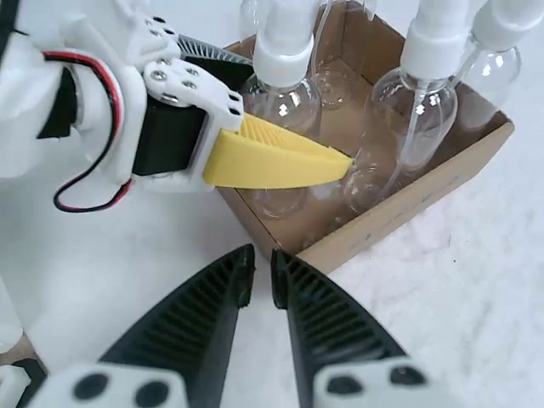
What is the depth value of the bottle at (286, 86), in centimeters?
16.8 centimeters.

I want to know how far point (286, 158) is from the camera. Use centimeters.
15.2 centimeters.

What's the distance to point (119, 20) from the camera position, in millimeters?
120 millimeters.

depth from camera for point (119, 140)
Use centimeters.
12.6 centimeters.

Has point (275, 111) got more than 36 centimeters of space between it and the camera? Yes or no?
No.

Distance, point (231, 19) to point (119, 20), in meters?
0.288 meters.

